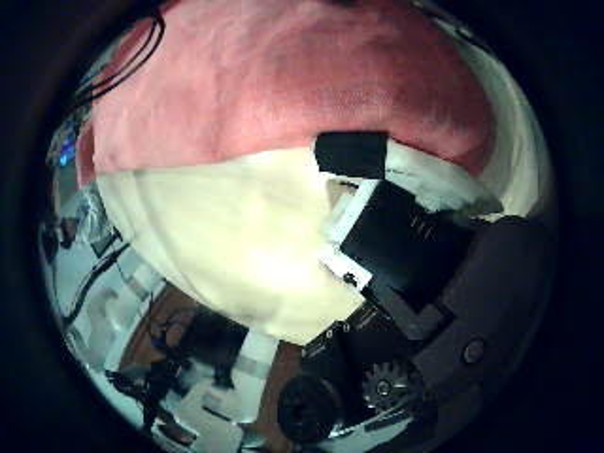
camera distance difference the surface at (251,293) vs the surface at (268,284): 2.6 cm
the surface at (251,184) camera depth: 7.4 cm
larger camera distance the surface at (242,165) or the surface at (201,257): the surface at (201,257)
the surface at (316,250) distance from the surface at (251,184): 5.6 cm
